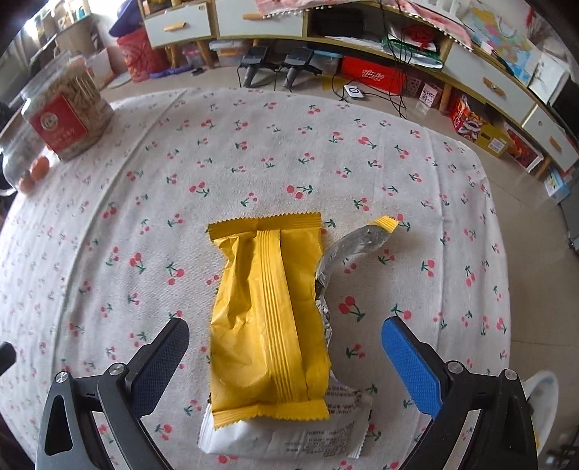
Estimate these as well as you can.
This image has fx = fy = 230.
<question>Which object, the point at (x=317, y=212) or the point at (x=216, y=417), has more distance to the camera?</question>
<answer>The point at (x=317, y=212).</answer>
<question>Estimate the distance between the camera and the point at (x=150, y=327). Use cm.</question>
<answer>Approximately 13.0 cm.</answer>
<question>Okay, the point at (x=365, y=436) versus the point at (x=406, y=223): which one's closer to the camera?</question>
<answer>The point at (x=365, y=436).</answer>
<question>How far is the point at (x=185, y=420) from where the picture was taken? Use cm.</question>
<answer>Approximately 10.3 cm.</answer>
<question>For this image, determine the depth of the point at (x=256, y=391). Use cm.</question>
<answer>Approximately 8.3 cm.</answer>
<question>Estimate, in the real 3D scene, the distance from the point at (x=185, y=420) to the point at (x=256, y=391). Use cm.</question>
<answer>Approximately 7.7 cm.</answer>
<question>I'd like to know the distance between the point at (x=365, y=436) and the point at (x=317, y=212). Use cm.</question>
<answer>Approximately 16.1 cm.</answer>
